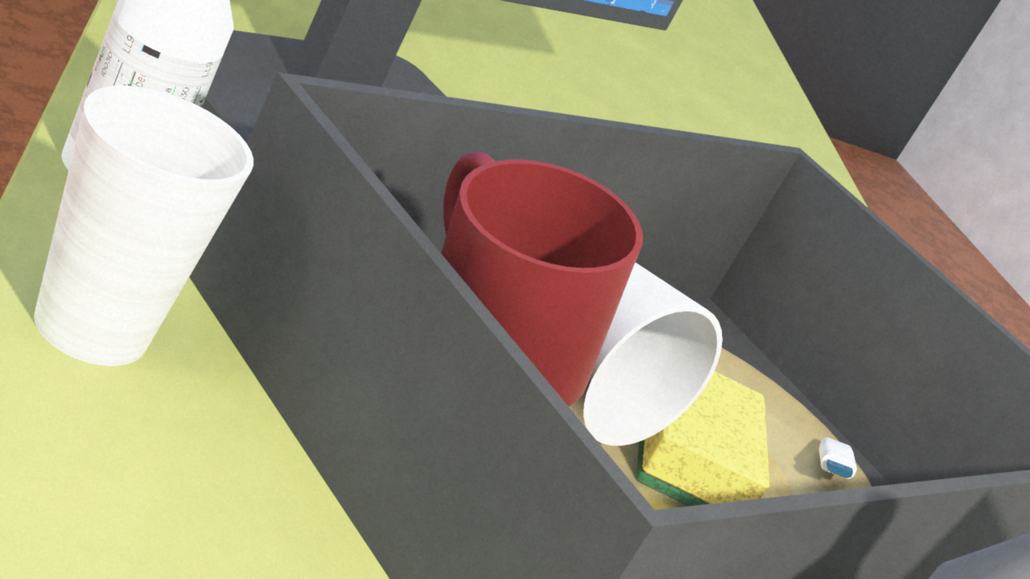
The sponge @ (x=710, y=448) lies at a distance from the plug @ (x=837, y=458) of about 0.11 meters.
The true length of the cup @ (x=134, y=219), not its pixel size, is 0.12 meters.
The width across the cup @ (x=134, y=219) works out to 0.06 meters.
Measured from the camera, the plug is 0.85 meters away.
